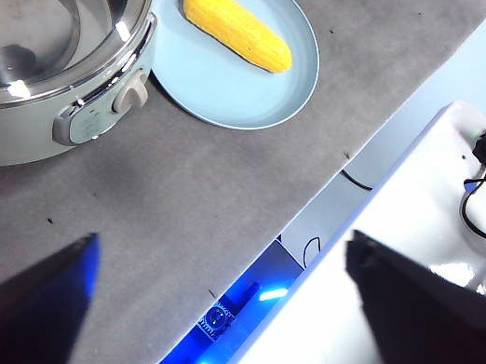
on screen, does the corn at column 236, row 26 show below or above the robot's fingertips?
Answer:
above
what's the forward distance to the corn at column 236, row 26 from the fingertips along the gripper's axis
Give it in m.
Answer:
0.356 metres
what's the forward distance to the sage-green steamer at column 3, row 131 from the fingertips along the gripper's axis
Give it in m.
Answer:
0.158 metres
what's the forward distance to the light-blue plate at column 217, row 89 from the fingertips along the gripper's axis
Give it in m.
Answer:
0.333 metres
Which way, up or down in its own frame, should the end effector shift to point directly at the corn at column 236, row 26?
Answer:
up
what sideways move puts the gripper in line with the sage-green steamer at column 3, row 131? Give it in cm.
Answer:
14.8 centimetres to the left
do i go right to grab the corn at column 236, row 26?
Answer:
yes
